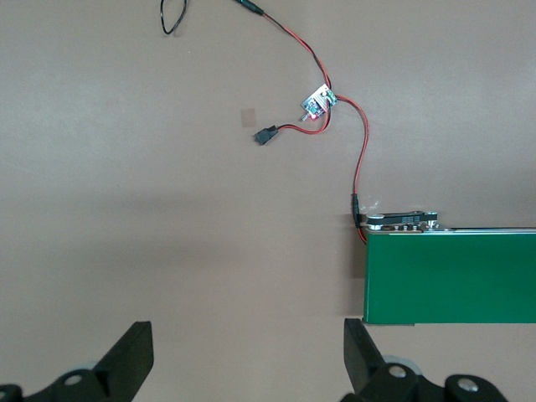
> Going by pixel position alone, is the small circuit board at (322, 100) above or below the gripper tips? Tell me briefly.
The small circuit board at (322, 100) appears above the gripper tips in the frame.
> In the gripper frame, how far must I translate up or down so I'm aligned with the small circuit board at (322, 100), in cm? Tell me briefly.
The gripper should go 19.9cm up.
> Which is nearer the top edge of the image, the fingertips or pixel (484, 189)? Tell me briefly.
Pixel (484, 189) is nearer the top of the image than the fingertips.
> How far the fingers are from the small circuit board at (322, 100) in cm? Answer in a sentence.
Right now, the small circuit board is 43.8cm from the gripper tips.
